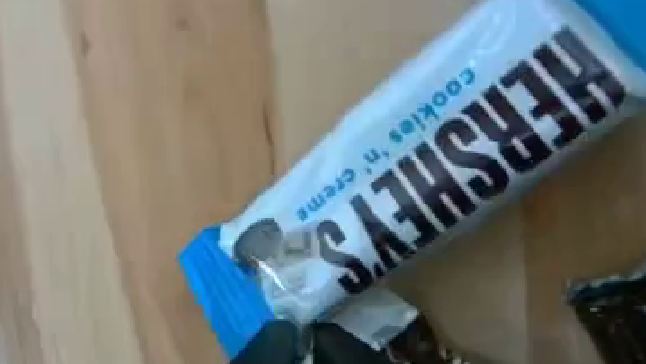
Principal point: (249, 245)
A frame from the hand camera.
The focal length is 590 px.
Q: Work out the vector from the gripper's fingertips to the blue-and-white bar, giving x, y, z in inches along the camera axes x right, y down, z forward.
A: (0.9, -1.3, -0.7)
